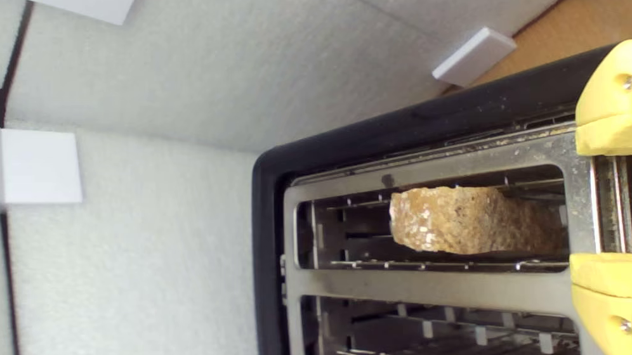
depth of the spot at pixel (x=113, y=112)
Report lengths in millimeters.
513mm

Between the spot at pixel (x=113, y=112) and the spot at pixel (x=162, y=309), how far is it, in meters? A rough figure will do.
0.21m

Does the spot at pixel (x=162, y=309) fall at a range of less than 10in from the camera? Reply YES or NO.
NO

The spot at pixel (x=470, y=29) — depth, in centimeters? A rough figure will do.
56cm

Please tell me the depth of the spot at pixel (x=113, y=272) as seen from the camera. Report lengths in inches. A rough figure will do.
18in

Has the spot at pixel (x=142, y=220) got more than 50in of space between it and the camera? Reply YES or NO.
NO

